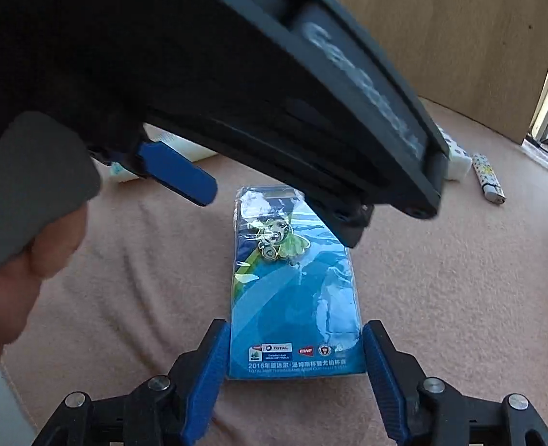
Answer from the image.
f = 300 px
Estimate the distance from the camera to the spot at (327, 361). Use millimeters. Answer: 107 mm
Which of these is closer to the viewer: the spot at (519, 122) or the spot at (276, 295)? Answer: the spot at (276, 295)
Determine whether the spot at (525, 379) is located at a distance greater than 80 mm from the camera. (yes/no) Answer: yes
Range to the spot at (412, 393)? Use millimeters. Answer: 67 mm
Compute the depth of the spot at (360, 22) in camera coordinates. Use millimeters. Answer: 419 mm
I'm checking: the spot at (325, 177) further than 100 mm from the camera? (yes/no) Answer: no
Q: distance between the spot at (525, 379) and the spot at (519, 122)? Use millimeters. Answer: 432 mm
